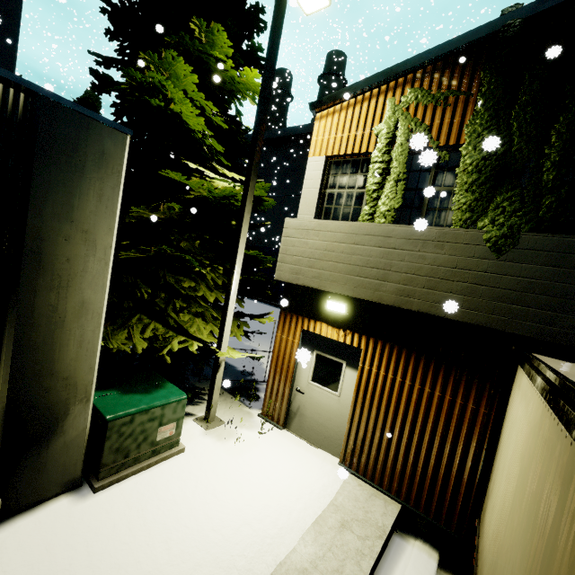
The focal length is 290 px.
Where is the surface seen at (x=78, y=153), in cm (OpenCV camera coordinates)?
(-252, -162, 347)

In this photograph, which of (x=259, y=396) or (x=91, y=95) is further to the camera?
(x=91, y=95)

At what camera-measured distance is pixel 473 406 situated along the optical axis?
4.70 meters

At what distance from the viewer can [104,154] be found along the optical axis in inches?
145

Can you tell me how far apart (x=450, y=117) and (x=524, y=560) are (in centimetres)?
594

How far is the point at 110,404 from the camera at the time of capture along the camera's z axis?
453 centimetres

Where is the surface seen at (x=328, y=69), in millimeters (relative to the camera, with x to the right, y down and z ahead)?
(4554, -24274, 32031)

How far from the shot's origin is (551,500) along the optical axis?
152 cm

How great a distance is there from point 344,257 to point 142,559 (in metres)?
5.46

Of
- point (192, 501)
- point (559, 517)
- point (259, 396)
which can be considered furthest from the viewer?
point (259, 396)

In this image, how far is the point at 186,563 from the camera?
344 centimetres

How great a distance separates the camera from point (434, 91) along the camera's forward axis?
5281mm

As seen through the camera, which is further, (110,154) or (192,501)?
(192,501)

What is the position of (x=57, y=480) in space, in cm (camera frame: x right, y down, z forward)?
(-318, 266, 397)

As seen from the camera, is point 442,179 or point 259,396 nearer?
point 442,179

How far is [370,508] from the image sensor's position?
5016mm

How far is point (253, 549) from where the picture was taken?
3.75 meters

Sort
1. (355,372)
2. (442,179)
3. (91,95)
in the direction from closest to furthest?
(442,179) < (355,372) < (91,95)

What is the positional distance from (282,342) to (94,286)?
424cm

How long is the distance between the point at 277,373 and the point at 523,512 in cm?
543

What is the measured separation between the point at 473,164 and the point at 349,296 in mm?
3034

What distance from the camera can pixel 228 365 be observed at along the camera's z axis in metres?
10.4

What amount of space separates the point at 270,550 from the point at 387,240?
202 inches
